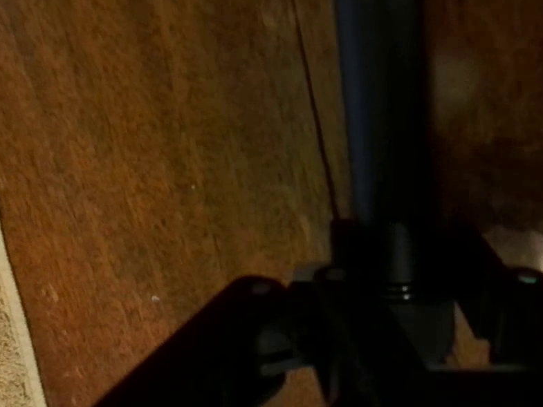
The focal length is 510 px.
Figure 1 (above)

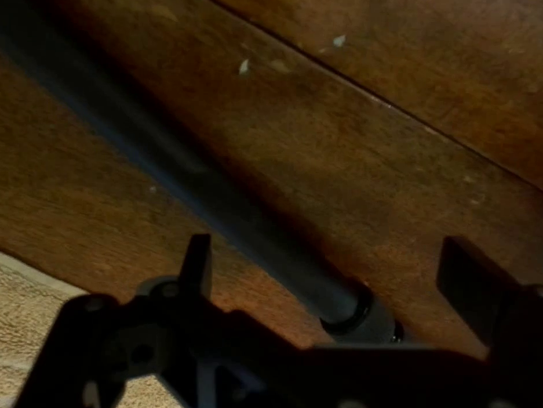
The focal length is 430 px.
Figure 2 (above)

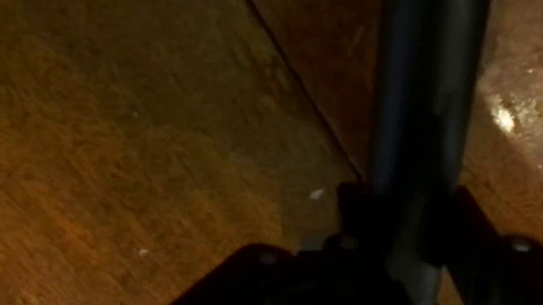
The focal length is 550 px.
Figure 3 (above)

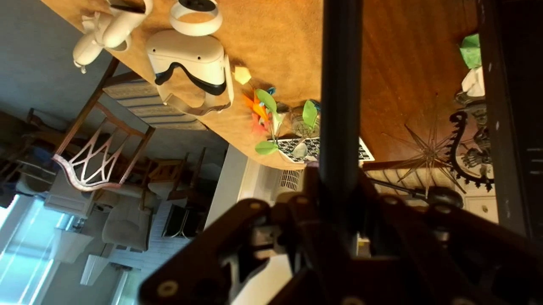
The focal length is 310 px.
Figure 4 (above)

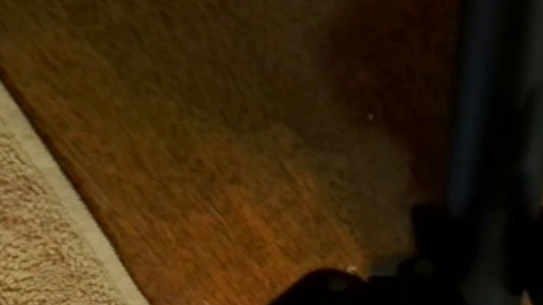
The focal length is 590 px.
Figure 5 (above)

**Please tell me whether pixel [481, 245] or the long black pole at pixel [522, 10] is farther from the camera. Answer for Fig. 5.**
Pixel [481, 245].

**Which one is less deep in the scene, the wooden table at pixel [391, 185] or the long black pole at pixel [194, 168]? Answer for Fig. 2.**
The long black pole.

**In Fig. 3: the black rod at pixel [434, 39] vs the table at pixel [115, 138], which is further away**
The table.

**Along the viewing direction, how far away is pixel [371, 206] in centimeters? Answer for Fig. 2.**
Approx. 21.9 centimetres.

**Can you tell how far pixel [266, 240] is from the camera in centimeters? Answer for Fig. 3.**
Approx. 20.9 centimetres.

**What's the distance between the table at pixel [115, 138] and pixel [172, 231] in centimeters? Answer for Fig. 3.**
Approx. 4.2 centimetres.

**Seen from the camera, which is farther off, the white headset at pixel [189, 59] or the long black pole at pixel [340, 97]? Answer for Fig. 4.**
The white headset.

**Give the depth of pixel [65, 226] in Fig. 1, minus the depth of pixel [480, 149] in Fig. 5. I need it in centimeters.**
9.2 centimetres.

